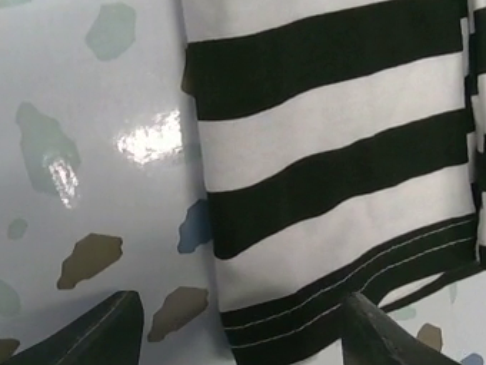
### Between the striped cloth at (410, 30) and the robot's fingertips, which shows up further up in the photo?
The striped cloth at (410, 30).

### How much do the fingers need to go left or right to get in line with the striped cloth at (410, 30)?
5.2 centimetres to the right.

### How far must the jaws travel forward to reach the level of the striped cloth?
7.5 centimetres.

